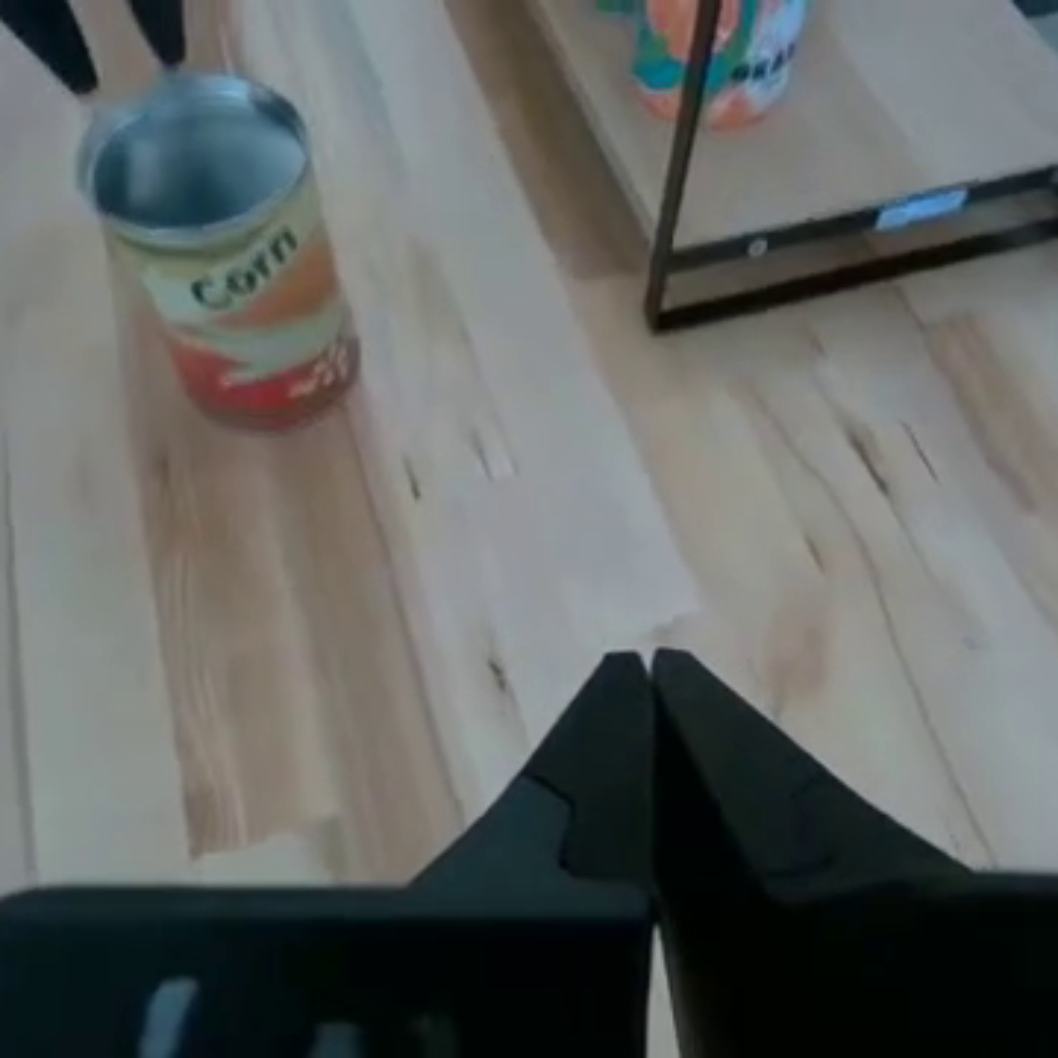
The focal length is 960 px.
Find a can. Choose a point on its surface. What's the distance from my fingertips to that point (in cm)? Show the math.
Where the fingertips would meet: at (637, 698), depth ~ 10.9 cm
Can: at (195, 171), depth ~ 28.2 cm
Forward = object depth - fingertip depth = 28.2 - 10.9 = 17.3 cm
Right of the fingertips ~ -11.4 cm
Down from the fingertips ~ -12.7 cm
Distance = sqrt(forward**2 + right**2 + down**2) = sqrt(17.3**2 + (-11.4)**2 + (-12.7)**2) = 24.3 cm
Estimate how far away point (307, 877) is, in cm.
27.8
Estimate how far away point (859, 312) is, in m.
0.384
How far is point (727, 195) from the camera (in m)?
0.352
